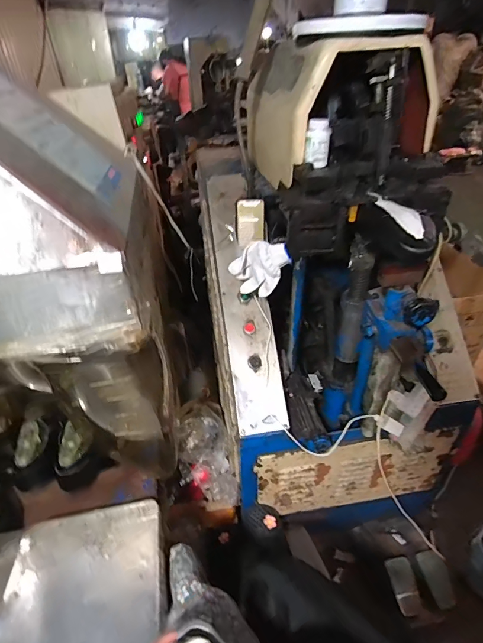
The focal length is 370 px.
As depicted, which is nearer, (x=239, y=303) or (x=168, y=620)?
(x=168, y=620)

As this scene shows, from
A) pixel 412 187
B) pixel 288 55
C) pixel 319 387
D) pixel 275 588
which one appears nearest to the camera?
pixel 275 588

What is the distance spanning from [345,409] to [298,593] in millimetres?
559

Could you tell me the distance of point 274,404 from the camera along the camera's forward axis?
934mm

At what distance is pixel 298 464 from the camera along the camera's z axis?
39.60 inches

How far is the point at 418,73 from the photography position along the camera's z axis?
2.492 feet

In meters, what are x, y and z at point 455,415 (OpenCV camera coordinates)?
(0.577, 0.253, 1.018)

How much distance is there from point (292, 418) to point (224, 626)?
54.7cm

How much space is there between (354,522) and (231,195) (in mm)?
1216

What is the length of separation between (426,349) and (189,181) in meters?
1.57

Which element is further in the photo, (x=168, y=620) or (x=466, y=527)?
(x=466, y=527)

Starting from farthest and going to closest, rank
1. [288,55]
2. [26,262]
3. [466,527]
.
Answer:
[466,527], [288,55], [26,262]

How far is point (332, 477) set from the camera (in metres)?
1.06

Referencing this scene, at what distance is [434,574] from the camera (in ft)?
3.79

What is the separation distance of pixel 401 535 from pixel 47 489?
44.48 inches

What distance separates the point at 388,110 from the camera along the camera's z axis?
69.8 centimetres

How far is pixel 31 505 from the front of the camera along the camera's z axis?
0.74m

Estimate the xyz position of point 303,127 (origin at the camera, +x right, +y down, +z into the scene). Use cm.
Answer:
(12.7, -39.7, 76.3)

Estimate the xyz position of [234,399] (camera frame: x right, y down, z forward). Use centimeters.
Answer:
(-2.0, 20.0, 95.6)

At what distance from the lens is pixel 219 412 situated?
4.268ft

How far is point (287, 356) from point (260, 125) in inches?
26.21

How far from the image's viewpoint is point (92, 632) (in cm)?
50.8

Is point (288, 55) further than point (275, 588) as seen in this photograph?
Yes
